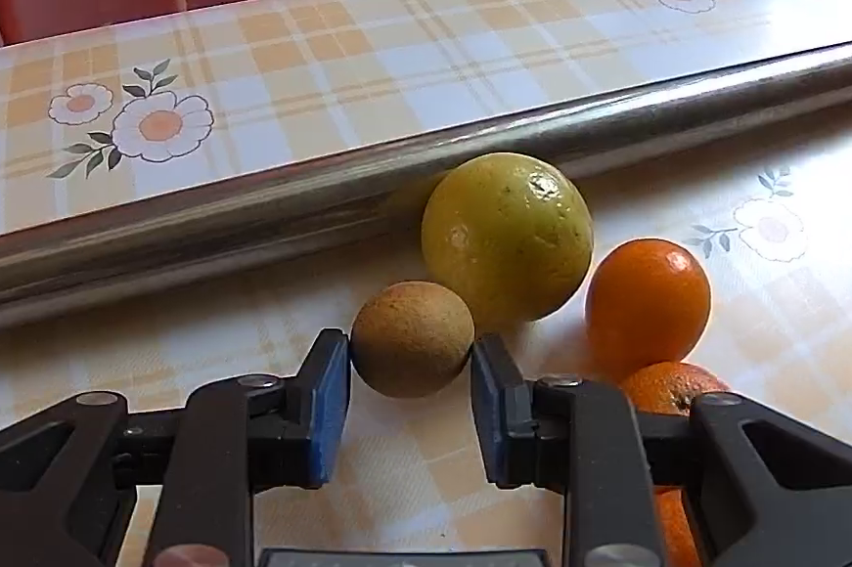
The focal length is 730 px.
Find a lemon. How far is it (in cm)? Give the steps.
Pixel: (504, 230)
Opposite edges: (449, 173), (566, 300)
Apparent size = √((566 - 449)² + (300 - 173)²) = 173 px
True size ≈ 4.6 cm
Distance from the camera = focal length × true size / apparent size = 730 × 4.6 / 173 = 19.4 cm
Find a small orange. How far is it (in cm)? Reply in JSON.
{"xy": [650, 296], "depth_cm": 18.5}
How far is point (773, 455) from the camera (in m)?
0.081
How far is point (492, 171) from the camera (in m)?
0.193
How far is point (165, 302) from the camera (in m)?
0.205
